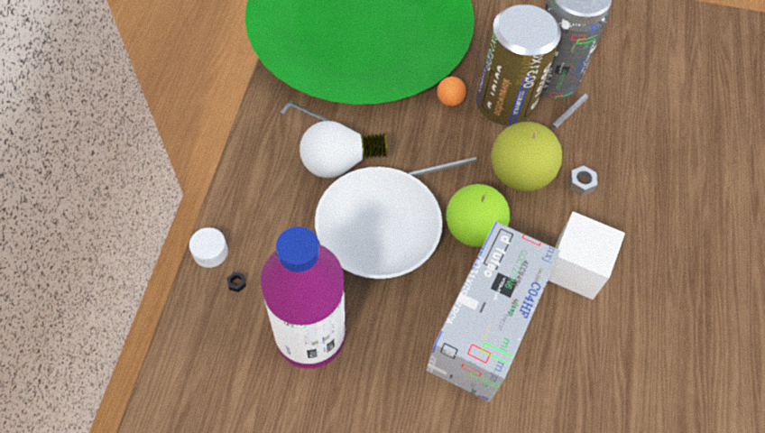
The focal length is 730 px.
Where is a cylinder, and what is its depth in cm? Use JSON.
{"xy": [208, 247], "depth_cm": 69.0}
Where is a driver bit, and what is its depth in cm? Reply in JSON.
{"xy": [443, 167], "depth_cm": 76.3}
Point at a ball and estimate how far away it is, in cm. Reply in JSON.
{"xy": [451, 91], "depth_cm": 78.3}
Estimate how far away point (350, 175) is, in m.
0.722
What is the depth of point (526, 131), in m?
0.716
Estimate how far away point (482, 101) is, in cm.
78.5
